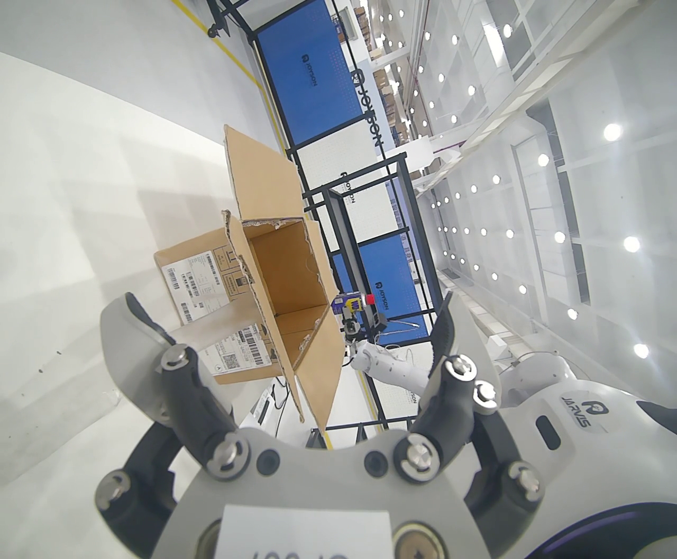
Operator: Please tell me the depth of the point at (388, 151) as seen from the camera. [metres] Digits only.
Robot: 3.153
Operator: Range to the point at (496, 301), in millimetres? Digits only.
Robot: 5505
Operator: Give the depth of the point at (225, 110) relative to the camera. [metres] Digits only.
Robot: 2.063
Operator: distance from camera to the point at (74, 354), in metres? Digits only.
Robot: 0.254
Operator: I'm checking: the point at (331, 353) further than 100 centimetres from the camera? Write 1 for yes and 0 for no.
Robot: 0
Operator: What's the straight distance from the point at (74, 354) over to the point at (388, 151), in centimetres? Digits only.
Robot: 355.2
